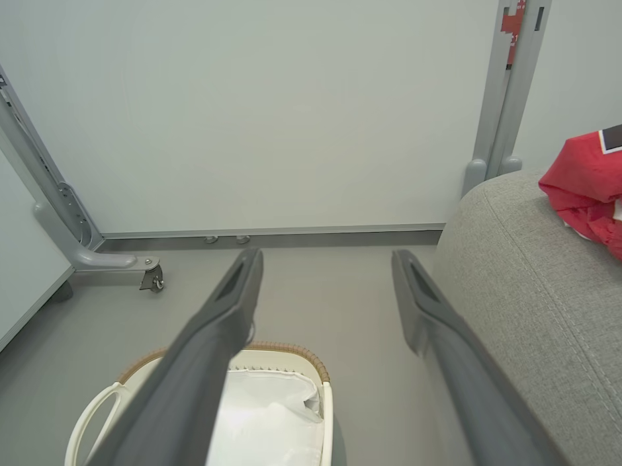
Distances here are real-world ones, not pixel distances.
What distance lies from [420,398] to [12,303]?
81.4cm

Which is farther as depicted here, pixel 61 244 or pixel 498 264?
pixel 61 244

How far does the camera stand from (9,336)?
62.9 centimetres

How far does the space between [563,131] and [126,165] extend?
93.7cm

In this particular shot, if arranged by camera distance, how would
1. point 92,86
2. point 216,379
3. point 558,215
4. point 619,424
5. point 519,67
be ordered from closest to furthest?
point 216,379 < point 619,424 < point 558,215 < point 519,67 < point 92,86

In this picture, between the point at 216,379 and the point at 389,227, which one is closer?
the point at 216,379

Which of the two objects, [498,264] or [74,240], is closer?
[498,264]

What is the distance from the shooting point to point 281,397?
475 mm

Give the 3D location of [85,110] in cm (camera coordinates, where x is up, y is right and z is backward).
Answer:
(26.5, -48.7, -71.4)

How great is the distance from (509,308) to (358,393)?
338 millimetres

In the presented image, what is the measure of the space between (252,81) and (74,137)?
1.482ft

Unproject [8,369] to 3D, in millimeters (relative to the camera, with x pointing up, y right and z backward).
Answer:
(-293, -654, -663)

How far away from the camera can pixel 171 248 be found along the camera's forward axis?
3.155 ft

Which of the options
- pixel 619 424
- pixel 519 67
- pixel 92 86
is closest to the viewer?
pixel 619 424

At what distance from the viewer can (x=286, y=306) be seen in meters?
0.716

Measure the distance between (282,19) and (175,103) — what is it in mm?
271

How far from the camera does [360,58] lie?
23.47 inches

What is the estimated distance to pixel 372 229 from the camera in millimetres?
792

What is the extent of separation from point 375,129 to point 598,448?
1.942ft

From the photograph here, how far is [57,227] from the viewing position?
0.743 meters

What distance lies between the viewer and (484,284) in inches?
12.75

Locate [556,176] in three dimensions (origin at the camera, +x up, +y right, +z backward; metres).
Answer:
(0.052, 0.224, -0.292)

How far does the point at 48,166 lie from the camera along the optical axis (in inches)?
31.42
